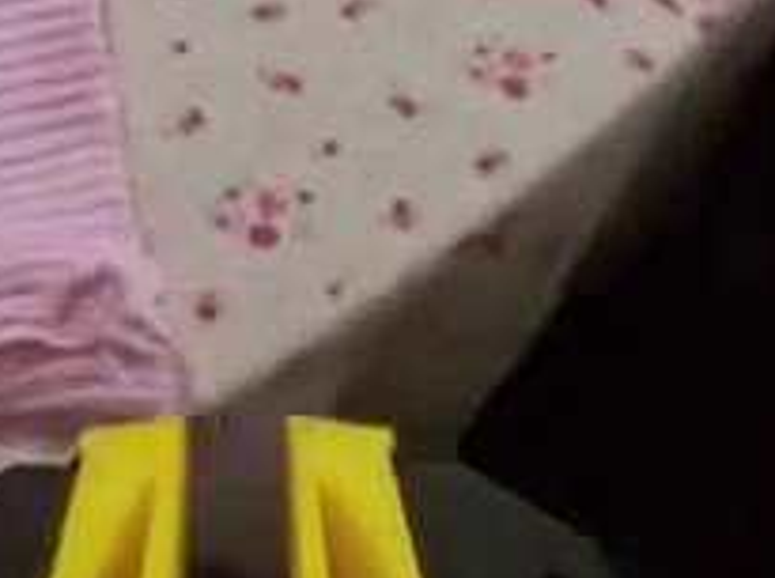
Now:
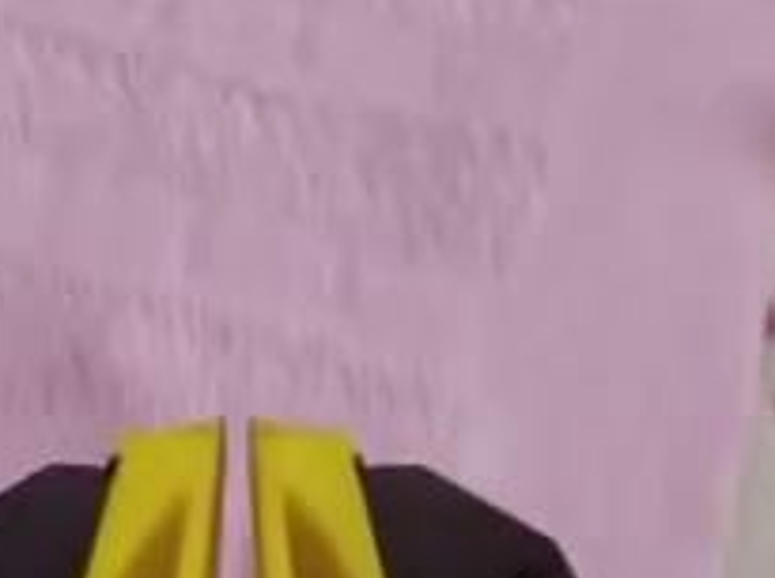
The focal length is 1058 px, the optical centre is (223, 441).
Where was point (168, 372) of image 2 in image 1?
out of view
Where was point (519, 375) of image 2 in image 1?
out of view
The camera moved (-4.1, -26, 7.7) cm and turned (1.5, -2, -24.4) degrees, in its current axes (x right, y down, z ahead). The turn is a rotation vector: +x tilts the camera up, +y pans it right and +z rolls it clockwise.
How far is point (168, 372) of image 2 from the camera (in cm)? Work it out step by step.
Match in image 1: out of view, so can't triangulate
Depth by eye ≈ 21.7 cm
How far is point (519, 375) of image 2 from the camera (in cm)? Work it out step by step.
Match in image 1: out of view, so can't triangulate
Depth by eye ≈ 21.6 cm
